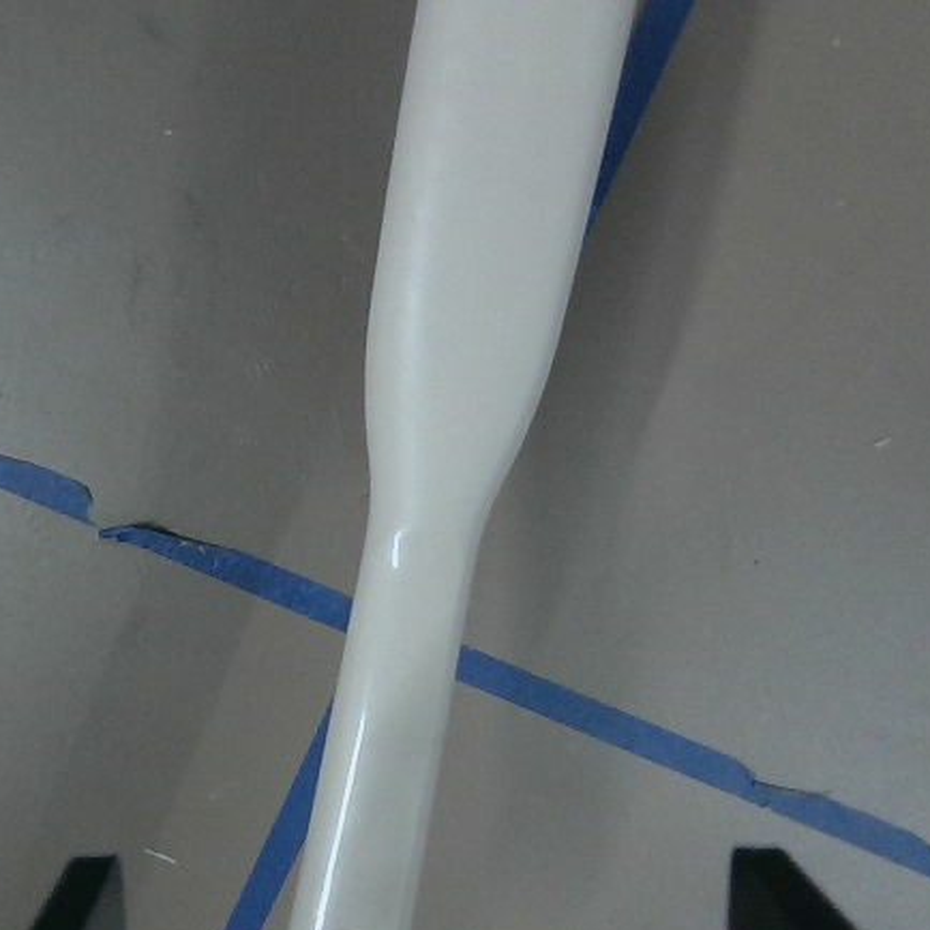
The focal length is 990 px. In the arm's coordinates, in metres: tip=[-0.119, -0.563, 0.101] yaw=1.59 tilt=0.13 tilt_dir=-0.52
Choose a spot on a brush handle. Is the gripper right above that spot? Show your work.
Brush handle: pixel (511, 84)
Going straight down, the gripper lands at: (421, 779)
Error right in the image ≈ 0.016 m
Error up in the image ≈ 0.130 m
Image right, in the arm's axes = (cos(yaw), sin(yaw)) = (cos(1.59), sin(1.59)) = (-0.019, 1.000)
Image up, in the arm's axes = (-sin(yaw), cos(yaw)) = (-1.000, -0.019)
Move = error right × image right + error up × image up = 0.016 × (-0.019, 1.000) + 0.130 × (-1.000, -0.019) = (-0.130, 0.014) m
Target = tip + move = (-0.119, -0.563) + (-0.130, 0.014) = (-0.249, -0.549) m
Length of the move = √((-0.130)² + 0.014²) = 0.131 m
Lined up (within 0.02 m)? 0.131 ≥ 0.02, so no
